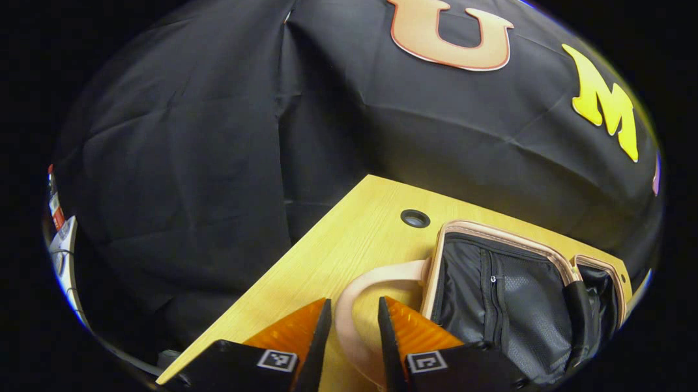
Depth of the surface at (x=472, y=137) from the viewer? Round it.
0.33m
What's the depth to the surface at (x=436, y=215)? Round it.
0.33m
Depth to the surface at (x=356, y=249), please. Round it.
0.22m
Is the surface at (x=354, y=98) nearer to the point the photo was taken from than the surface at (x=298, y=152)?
yes
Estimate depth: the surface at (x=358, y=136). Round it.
0.43m
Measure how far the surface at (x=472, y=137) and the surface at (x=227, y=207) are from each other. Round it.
0.57m
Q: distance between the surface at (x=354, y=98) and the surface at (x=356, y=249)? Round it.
0.35m
